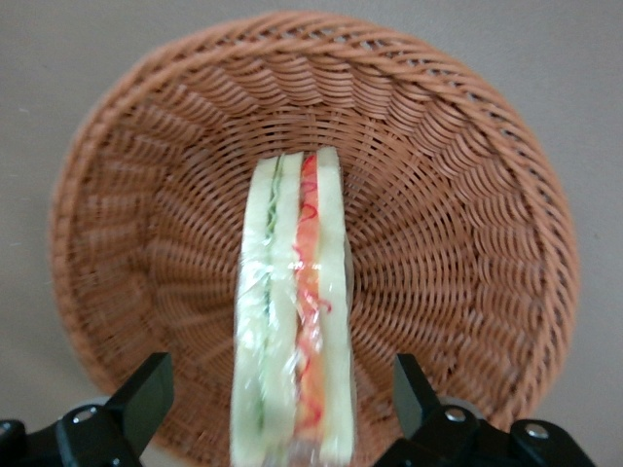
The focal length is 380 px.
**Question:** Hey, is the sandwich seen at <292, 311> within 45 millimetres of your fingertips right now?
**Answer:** yes

